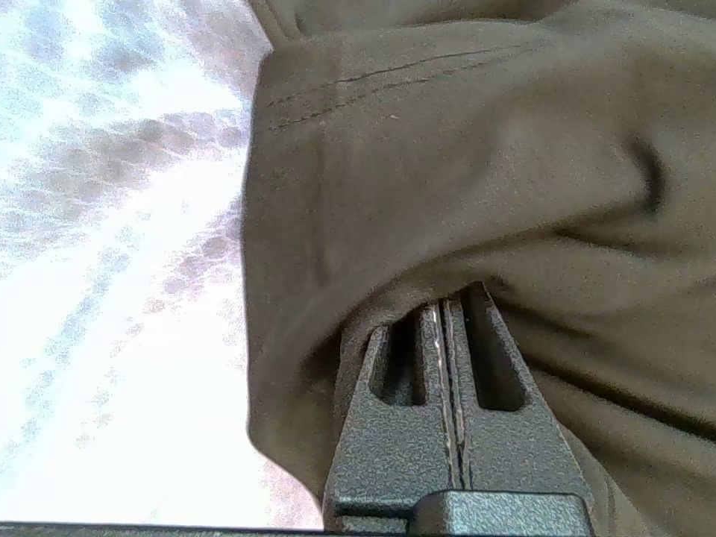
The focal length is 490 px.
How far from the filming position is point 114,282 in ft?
0.477

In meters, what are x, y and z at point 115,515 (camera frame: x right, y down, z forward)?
(-0.077, 0.079, 0.158)

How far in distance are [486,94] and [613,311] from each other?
7.3cm

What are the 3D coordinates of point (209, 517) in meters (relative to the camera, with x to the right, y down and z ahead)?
(-0.048, 0.081, 0.159)

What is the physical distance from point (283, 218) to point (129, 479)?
0.318 ft

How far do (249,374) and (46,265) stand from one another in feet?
0.216

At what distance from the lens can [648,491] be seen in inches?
5.84

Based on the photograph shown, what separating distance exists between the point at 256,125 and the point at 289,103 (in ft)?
0.036

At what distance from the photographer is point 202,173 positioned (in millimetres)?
143

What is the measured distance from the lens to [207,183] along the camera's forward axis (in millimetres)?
143

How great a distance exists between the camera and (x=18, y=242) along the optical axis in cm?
14.3

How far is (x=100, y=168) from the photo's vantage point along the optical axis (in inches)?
5.59

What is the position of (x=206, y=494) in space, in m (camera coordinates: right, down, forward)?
(-0.049, 0.073, 0.157)

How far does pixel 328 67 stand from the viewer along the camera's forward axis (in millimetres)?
135

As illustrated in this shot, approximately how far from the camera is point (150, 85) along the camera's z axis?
5.48 inches

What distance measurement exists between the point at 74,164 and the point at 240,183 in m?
0.046

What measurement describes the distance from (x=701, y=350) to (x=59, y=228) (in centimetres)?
19.9

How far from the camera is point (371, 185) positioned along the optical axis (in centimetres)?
12.5
